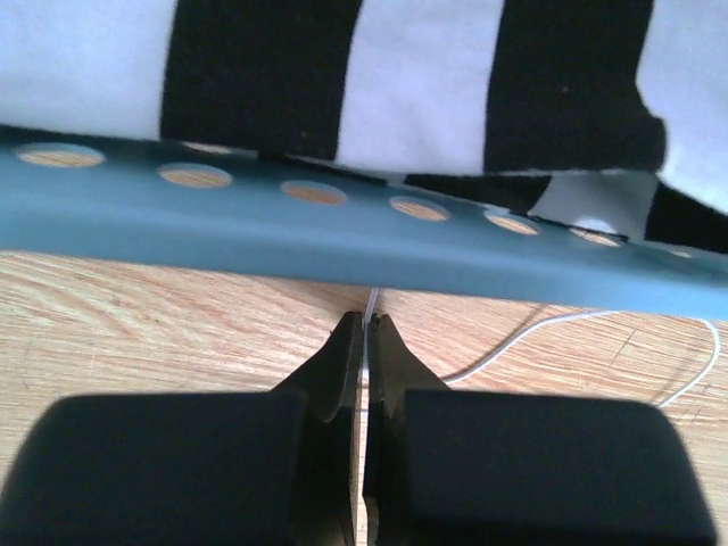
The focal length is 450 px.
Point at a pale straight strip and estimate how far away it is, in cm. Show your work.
Position in the image: (421, 57)
Opposite edges: (347, 74), (487, 91)
Apparent span = √((487 - 347)² + (91 - 74)²) = 141 px
True span ≈ 1.7 cm
Depth = focal length × true span / apparent span = 450 × 1.7 / 141 = 5.4 cm
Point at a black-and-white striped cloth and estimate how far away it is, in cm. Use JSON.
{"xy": [549, 97], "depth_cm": 5.5}
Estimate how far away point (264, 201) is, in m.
0.05
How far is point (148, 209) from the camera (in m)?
0.04
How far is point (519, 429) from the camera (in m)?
0.03
